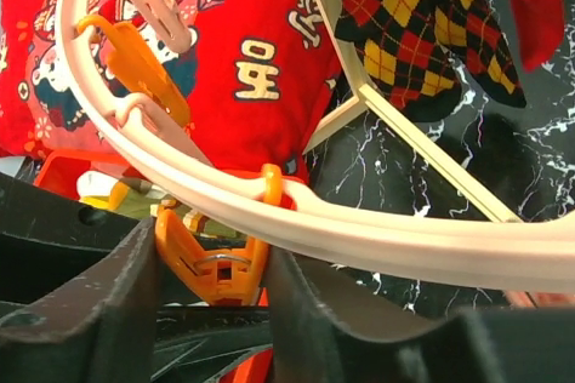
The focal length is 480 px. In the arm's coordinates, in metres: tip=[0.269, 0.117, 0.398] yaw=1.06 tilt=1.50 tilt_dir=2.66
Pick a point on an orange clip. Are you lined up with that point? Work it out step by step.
Orange clip: pixel (223, 276)
Spot straight below the gripper: (213, 228)
Offset right in the picture ≈ -0.003 m
Offset up in the picture ≈ -0.012 m
Picture right, in the arm's axes = (cos(yaw), sin(yaw)) = (cos(1.06), sin(1.06)) = (0.489, 0.872)
Picture up, in the arm's axes = (-sin(yaw), cos(yaw)) = (-0.872, 0.489)
Move = offset right × picture right + offset up × picture up = -0.003 × (0.489, 0.872) + (-0.012) × (-0.872, 0.489) = (0.009, -0.008) m
Target = tip + move = (0.269, 0.117) + (0.009, -0.008) = (0.278, 0.109) m
Distance to move = √(0.009² + (-0.008)²) = 0.012 m
Lined up (within 0.02 m)? 0.012 < 0.02, so yes
